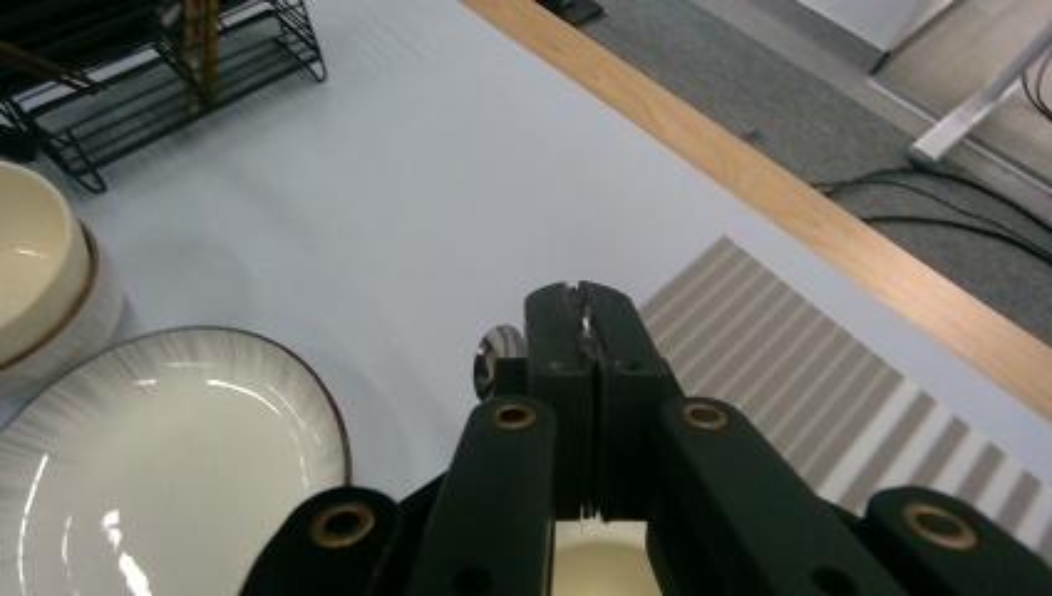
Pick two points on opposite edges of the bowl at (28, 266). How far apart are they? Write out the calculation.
Physical size ≈ 8.6 cm
Edges: (44, 180), (44, 341)
Size in the image = 341 - 180 = 161 px
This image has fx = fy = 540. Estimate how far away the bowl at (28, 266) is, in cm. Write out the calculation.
Distance from the camera = focal length · physical size / size in the image = 540 · 8.6 / 161 = 28.8 cm
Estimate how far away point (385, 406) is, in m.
0.327
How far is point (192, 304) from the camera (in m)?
0.355
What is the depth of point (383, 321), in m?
0.355
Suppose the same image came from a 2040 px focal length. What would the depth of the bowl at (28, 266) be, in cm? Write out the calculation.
Distance from the camera = focal length · physical size / size in the image = 2040 · 8.6 / 161 = 109.0 cm
